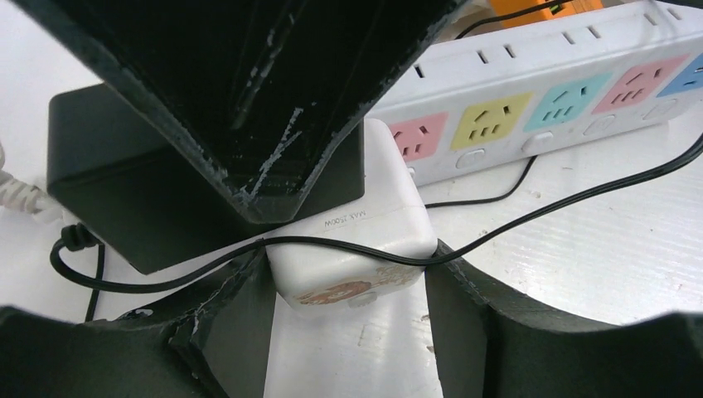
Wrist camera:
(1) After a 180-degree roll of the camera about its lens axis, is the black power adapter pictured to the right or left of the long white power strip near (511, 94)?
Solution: right
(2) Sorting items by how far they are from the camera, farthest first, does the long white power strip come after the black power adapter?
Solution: no
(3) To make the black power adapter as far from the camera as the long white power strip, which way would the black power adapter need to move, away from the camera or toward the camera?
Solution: away from the camera
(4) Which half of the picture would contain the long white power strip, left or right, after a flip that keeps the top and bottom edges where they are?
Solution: left
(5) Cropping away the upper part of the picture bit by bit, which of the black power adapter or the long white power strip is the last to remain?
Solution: the black power adapter
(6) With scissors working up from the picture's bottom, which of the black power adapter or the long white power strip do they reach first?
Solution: the black power adapter
